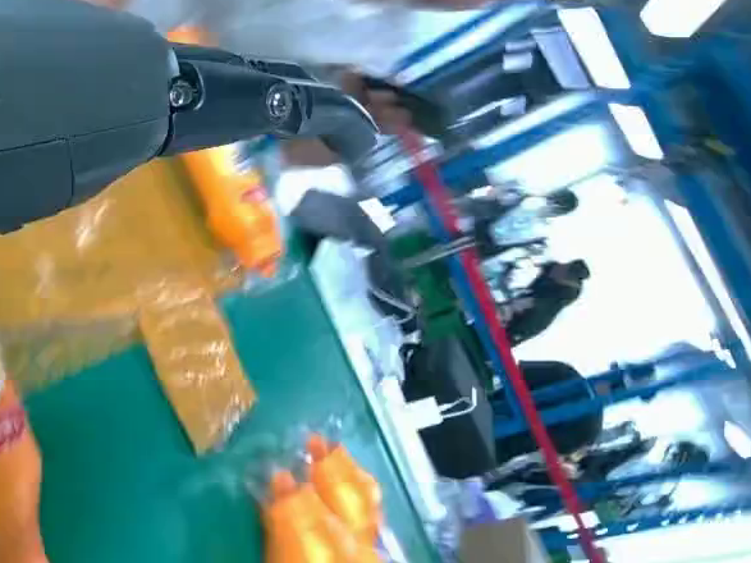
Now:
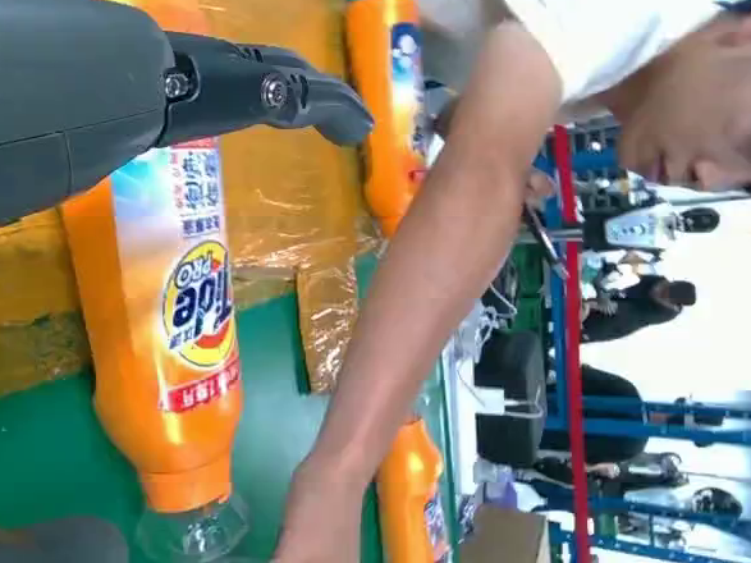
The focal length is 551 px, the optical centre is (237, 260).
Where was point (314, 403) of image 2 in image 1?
[205, 462]
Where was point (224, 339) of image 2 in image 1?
out of view
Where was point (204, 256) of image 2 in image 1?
out of view
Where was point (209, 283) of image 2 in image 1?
out of view
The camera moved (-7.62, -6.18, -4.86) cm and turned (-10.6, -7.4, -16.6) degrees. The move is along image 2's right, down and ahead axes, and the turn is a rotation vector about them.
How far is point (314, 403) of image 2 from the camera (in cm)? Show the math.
In image 1: (205, 462)
Lens distortion: small
Without the rotation = (205, 462) rotated by (10.6, 7.4, 16.6) degrees = (236, 347)
Disparity in x = 236 - 314 = -78 px
Pixels from centre = 236 - 237 = -1 px
Depth = (focal length × move right - pixels from centre × move ahead) / disparity = (551 × (-7.62) - (-1) × (-4.86)) / (-78) = (-4198.62 - 4.86) / (-78) = -4203.48 / (-78) = 53.9 cm
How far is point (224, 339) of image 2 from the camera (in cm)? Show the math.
In image 1: out of view, so can't triangulate
Depth ≈ 29.2 cm
